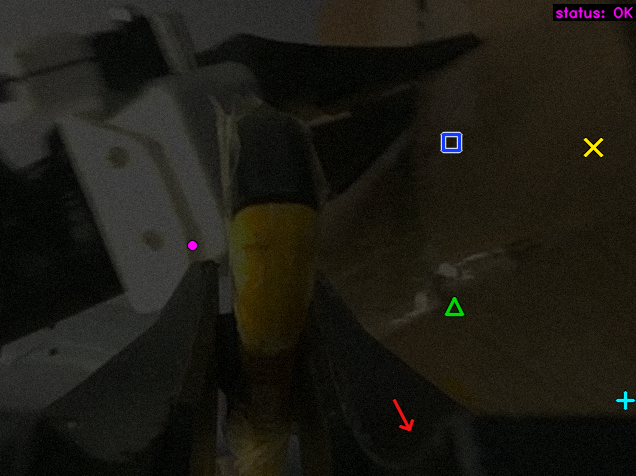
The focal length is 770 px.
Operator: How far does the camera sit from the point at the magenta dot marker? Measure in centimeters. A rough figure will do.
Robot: 16 cm.
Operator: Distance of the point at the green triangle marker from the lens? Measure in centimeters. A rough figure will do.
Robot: 22 cm.
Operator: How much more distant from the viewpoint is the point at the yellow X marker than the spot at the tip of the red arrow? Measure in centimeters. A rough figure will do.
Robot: 13 cm.
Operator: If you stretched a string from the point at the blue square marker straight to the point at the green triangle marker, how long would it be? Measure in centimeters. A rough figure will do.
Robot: 6 cm.
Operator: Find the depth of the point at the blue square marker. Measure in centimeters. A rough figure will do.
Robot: 26 cm.
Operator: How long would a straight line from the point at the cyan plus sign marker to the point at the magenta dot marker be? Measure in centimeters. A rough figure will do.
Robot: 14 cm.
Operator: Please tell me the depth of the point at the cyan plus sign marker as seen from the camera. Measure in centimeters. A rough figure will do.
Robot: 23 cm.
